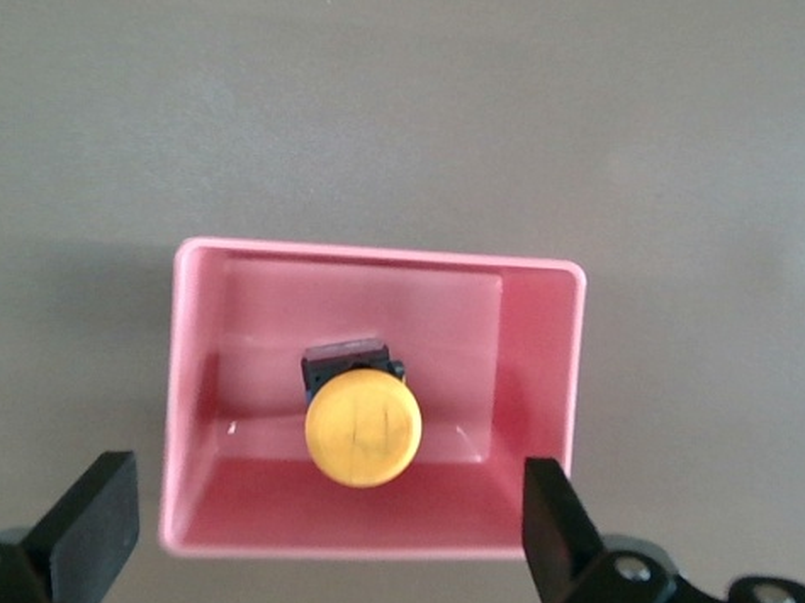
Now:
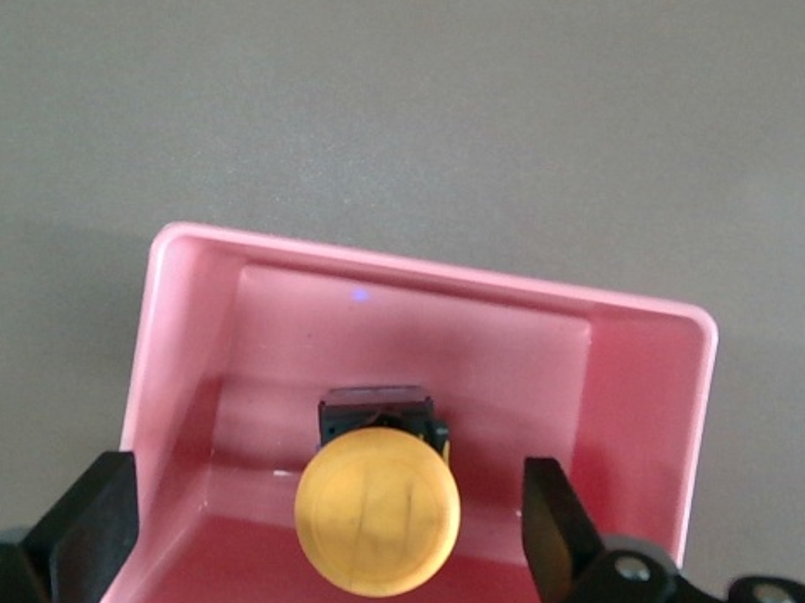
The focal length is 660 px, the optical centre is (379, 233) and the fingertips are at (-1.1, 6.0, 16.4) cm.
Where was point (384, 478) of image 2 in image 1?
[368, 404]
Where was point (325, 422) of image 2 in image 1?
[310, 373]
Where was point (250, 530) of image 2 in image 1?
[255, 464]
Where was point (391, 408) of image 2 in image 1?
[360, 356]
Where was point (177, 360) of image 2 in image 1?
[195, 341]
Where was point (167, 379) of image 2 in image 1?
[190, 357]
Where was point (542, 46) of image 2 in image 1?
[447, 62]
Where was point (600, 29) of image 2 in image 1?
[490, 45]
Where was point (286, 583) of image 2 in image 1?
[290, 497]
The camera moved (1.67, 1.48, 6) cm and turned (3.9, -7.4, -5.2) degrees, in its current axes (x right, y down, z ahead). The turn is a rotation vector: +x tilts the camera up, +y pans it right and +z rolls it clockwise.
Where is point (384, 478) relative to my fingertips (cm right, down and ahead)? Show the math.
Match in image 1: (368, 404)
Lens distortion: small
With the camera's turn undone = (368, 404) rotated by (-3.9, 7.4, 5.2) degrees = (436, 456)
Parallax in x = 436 - 384 = 52 px
Pixels from centre = 436 - 379 = 57 px
Depth = (focal length × move right - pixels from centre × move ahead) / parallax = (660 × 1.67 - 57 × 6) / 52 = (1102.2 - 342) / 52 = 760.2 / 52 = 14.6 cm
Right of the camera = (x - centre x) × depth / focal length = (384 - 379) × 14.6 / 660 = 0.1 cm
Down from the camera = (y - centre y) × depth / focal length = (478 - 233) × 14.6 / 660 = 5.4 cm
Offset = (right, down, depth) - fingertips = (0.1, 5.4, 14.6) - (-1.1, 6.0, 16.4) = (1.2, -0.6, -1.8) cm
Would closing now pinch that exact spot? yes
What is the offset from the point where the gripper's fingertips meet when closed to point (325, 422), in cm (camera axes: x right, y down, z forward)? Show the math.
Match in image 1: (310, 373)
Lens distortion: small
With the camera's turn undone = (310, 373) rotated by (-3.9, 7.4, 5.2) degrees = (380, 417)
Parallax in x = 380 - 325 = 55 px
Pixels from centre = 380 - 379 = 1 px
Depth = (focal length × move right - pixels from centre × move ahead) / parallax = (660 × 1.67 - 1 × 6) / 55 = (1102.2 - 6) / 55 = 1096.2 / 55 = 19.9 cm
Right of the camera = (x - centre x) × depth / focal length = (325 - 379) × 19.9 / 660 = -1.6 cm
Down from the camera = (y - centre y) × depth / focal length = (422 - 233) × 19.9 / 660 = 5.7 cm
Offset = (right, down, depth) - fingertips = (-1.6, 5.7, 19.9) - (-1.1, 6.0, 16.4) = (-0.5, -0.3, 3.5) cm
Would closing now pinch that exact spot? no
